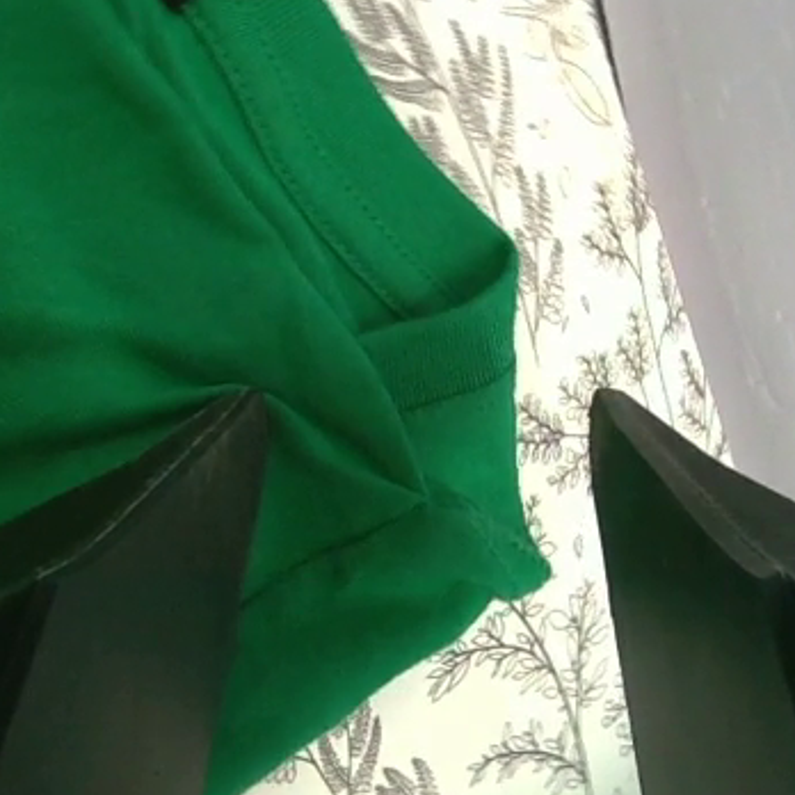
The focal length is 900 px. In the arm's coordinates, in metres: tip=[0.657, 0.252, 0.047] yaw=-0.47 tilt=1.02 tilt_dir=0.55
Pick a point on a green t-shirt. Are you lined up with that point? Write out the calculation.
Green t-shirt: pixel (28, 206)
Going straight down, the gripper lands at: (393, 404)
Gap right in the picture ≈ -0.056 m
Gap up in the picture ≈ 0.033 m
Picture right, in the arm's axes = (cos(yaw), sin(yaw)) = (cos(-0.47), sin(-0.47)) = (0.892, -0.453)
Picture up, in the arm's axes = (-sin(yaw), cos(yaw)) = (0.453, 0.892)
Move = gap right × picture right + gap up × picture up = -0.056 × (0.892, -0.453) + 0.033 × (0.453, 0.892) = (-0.035, 0.055) m
Target = tip + move = (0.657, 0.252) + (-0.035, 0.055) = (0.622, 0.307) m
Distance to move = √((-0.035)² + 0.055²) = 0.065 m
Lined up (within 0.02 m)? 0.065 ≥ 0.02, so no
